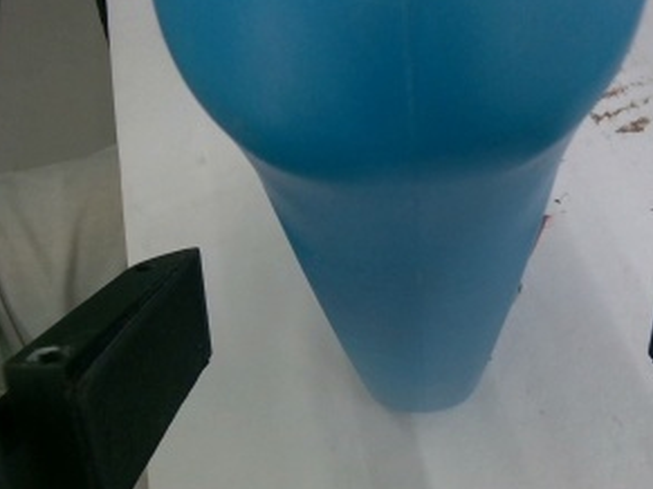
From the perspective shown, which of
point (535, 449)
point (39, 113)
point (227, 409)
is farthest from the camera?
point (39, 113)

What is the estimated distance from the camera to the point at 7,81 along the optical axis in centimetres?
124.4

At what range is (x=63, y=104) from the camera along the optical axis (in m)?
1.182

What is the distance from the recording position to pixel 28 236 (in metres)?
0.396

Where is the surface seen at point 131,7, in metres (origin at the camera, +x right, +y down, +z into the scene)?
(-0.119, -0.147, 0.314)

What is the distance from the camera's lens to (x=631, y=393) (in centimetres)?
16.7

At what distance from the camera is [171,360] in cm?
8.4

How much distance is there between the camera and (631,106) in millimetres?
219

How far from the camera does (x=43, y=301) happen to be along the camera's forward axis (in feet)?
1.287

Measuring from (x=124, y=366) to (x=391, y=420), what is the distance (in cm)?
13.1

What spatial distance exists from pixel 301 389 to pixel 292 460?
2.6cm

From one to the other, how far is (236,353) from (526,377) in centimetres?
11.4

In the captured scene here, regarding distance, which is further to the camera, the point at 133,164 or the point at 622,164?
the point at 133,164

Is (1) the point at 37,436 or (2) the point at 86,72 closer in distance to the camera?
(1) the point at 37,436

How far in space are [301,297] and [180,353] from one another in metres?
0.123

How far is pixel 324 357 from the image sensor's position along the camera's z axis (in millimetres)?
196

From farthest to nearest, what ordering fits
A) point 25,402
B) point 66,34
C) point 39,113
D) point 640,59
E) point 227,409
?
point 66,34, point 39,113, point 640,59, point 227,409, point 25,402

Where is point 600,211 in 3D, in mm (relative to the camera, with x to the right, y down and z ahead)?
(119, -14, 200)

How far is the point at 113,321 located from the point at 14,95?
4.553ft

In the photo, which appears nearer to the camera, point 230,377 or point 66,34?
point 230,377

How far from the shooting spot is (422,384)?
0.130 meters

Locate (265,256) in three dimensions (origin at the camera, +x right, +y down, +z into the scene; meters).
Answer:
(-0.026, 0.005, 0.221)

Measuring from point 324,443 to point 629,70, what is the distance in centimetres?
22.7
